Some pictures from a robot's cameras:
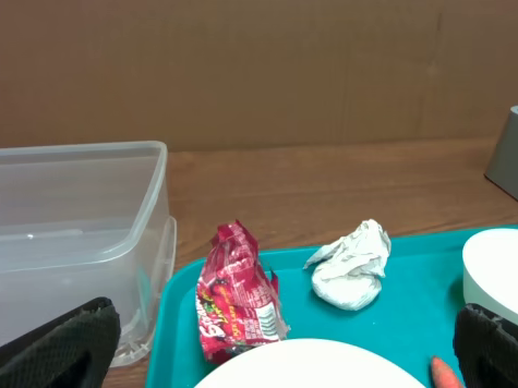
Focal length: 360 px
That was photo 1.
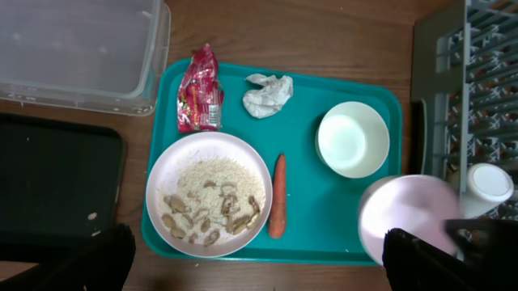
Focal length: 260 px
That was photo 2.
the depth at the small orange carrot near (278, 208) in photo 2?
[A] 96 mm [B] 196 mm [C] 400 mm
C
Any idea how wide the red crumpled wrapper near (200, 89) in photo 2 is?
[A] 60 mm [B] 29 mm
A
